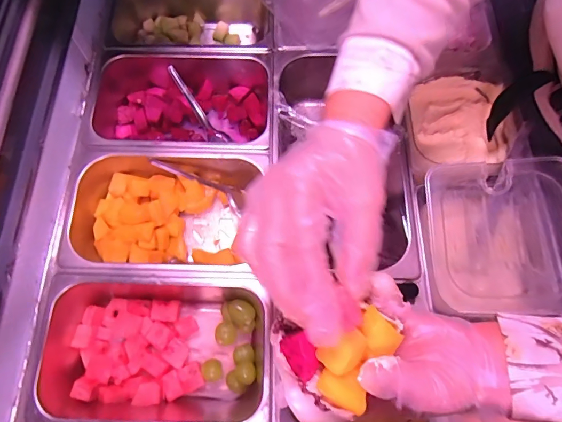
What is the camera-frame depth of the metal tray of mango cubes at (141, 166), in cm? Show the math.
Edges: (77, 255), (252, 163)
Actual span across the view ~ 27.1 cm
Span in pixels = sqrt((252 - 77)**2 + (255 - 163)**2) = 198 px
Focal length ~ 380 px
Distance = focal length * actual span / span in pixels = 380 * 27.1 / 198 = 52.0 cm
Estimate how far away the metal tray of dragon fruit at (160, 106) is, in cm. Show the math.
Edges: (96, 97), (267, 101)
Actual span across the view ~ 26.2 cm
Span in pixels = sqrt((267 - 96)**2 + (101 - 97)**2) = 171 px
Distance = focal length * actual span / span in pixels = 380 * 26.2 / 171 = 58.2 cm
